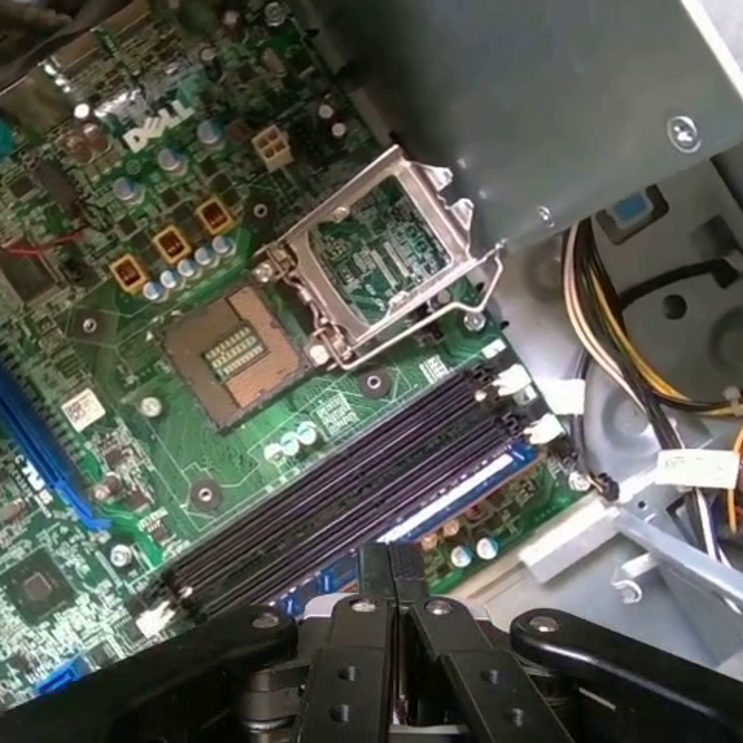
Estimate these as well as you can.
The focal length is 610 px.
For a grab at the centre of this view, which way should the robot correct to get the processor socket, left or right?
Left.
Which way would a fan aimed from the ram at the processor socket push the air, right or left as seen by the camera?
Left.
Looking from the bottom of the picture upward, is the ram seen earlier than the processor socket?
Yes.
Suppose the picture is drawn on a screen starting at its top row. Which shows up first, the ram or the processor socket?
The processor socket.
